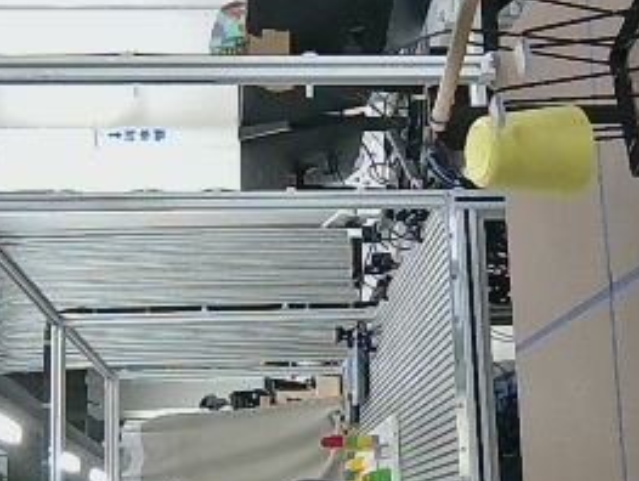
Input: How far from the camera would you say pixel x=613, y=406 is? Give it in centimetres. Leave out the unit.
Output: 106.6
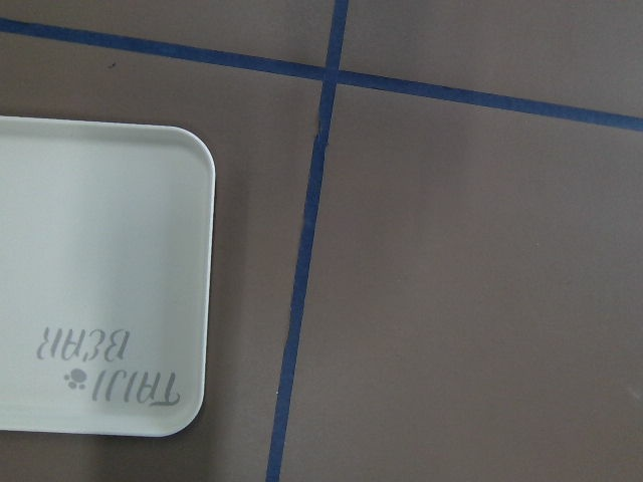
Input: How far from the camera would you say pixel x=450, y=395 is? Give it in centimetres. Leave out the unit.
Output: 36.1
